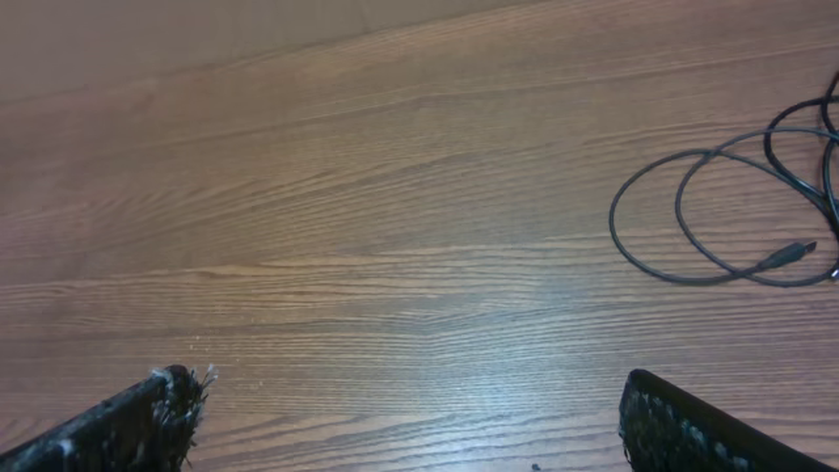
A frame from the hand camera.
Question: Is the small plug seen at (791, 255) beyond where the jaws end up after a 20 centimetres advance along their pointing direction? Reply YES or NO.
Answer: YES

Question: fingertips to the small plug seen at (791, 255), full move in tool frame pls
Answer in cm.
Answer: Go 33 centimetres right, 10 centimetres down and 26 centimetres forward.

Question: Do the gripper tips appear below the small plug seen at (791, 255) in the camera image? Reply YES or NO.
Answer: YES.

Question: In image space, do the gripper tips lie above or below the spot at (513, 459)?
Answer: The gripper tips appear above the spot at (513, 459) in the picture.

